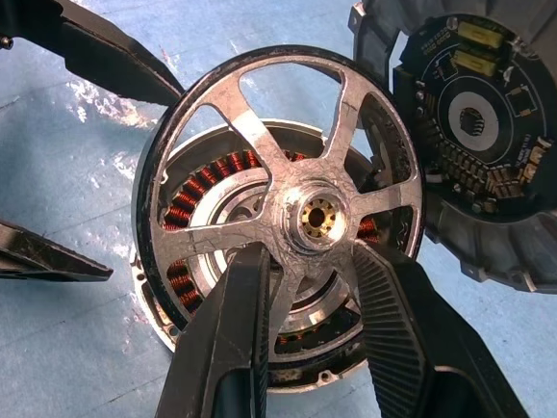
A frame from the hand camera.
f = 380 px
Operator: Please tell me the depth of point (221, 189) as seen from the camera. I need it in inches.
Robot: 5.1 inches.
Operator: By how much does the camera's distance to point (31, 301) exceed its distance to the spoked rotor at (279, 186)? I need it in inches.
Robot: 1.8 inches.
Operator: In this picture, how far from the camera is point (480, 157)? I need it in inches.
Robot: 4.1 inches.
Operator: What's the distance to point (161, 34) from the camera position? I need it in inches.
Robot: 7.9 inches.
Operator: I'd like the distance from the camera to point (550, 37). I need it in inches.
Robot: 2.9 inches.
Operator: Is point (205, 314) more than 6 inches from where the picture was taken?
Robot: No.
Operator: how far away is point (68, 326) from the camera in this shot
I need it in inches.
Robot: 5.5 inches.
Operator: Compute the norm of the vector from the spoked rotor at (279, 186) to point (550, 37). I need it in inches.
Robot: 2.5 inches.
